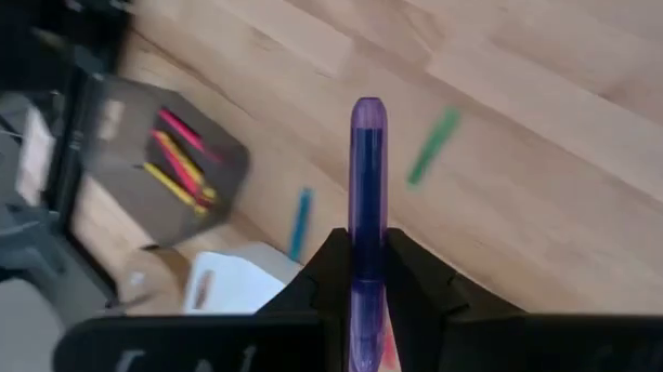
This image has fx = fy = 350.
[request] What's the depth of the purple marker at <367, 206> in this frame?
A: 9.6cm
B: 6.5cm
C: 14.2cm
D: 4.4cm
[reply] A
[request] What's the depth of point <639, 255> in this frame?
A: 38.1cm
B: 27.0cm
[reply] B
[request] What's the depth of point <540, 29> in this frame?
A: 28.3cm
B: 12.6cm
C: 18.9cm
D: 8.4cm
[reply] A
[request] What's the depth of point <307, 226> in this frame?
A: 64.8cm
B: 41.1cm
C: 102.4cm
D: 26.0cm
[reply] B
